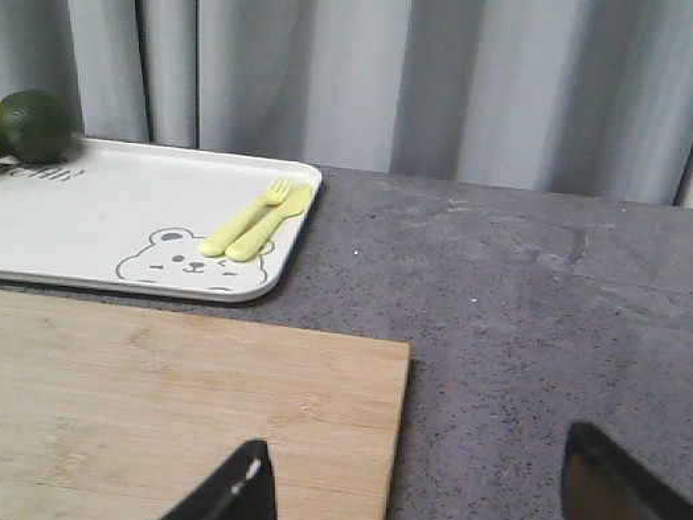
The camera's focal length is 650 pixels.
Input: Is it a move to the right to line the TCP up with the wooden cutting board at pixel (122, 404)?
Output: No
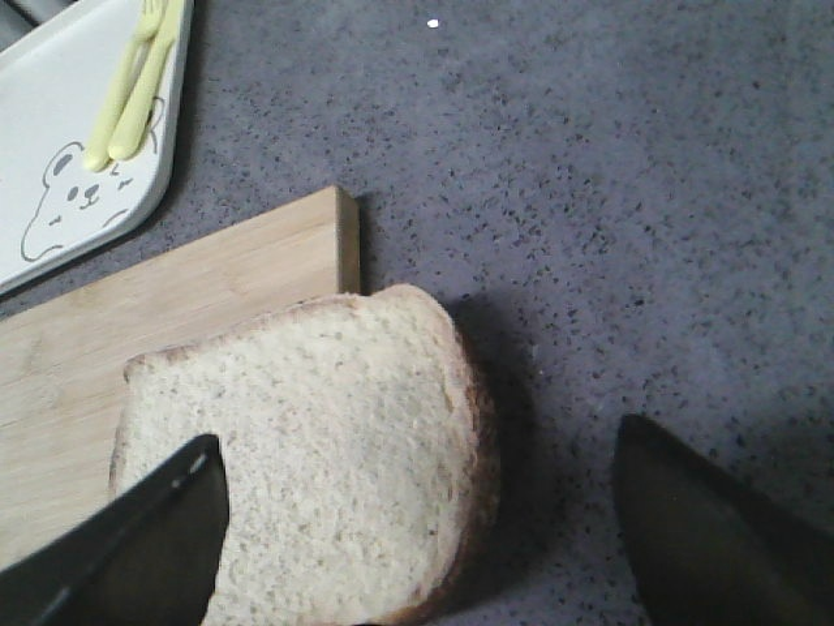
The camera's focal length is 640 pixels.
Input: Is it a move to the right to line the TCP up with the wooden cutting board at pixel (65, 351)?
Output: No
